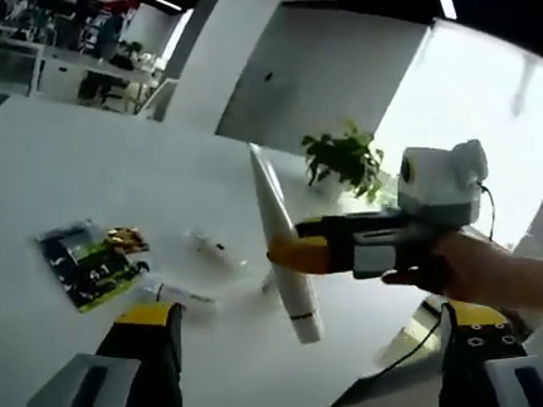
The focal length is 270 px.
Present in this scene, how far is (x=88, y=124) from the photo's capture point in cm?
72.2

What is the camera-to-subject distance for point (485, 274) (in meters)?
0.17

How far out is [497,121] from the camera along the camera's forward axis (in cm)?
166.0

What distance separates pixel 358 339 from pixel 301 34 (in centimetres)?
375.4

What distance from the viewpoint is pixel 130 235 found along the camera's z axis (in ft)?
1.38

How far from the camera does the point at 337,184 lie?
1.10 m

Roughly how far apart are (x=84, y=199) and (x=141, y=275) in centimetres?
21.9

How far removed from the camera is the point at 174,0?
4507 millimetres

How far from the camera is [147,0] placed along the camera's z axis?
4.23 meters

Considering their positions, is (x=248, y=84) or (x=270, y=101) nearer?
(x=270, y=101)

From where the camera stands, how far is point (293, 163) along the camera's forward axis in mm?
1487

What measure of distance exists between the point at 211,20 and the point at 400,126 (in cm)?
230.1

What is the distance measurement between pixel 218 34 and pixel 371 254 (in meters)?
3.02

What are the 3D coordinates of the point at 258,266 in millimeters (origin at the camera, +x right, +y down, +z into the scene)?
(-28, 124, 511)

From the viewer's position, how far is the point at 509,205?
1610 mm

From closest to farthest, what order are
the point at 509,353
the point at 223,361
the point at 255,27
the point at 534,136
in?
the point at 509,353 < the point at 223,361 < the point at 534,136 < the point at 255,27

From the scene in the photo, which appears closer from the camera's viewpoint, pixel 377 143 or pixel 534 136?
pixel 534 136

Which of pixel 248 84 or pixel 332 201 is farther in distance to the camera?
pixel 248 84

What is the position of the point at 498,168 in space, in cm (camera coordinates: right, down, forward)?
(196.3, -27.3, 168.3)

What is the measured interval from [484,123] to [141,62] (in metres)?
5.65

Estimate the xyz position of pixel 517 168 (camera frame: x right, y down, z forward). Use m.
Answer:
(2.102, -0.263, 1.550)

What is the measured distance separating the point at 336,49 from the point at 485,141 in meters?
2.04

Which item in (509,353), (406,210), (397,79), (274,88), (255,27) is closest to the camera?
(509,353)
